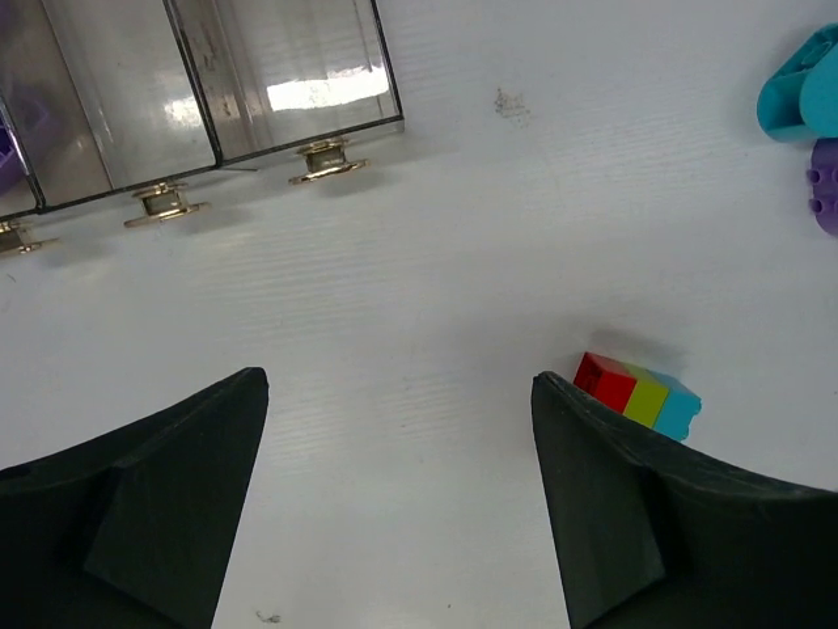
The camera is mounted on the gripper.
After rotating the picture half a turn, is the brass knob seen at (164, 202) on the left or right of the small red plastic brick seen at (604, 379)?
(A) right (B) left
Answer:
A
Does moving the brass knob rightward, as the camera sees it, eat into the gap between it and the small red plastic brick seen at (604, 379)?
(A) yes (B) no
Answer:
A
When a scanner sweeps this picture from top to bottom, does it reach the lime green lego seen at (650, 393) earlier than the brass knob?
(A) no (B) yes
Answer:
A
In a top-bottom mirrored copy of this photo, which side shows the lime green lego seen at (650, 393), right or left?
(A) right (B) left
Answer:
A
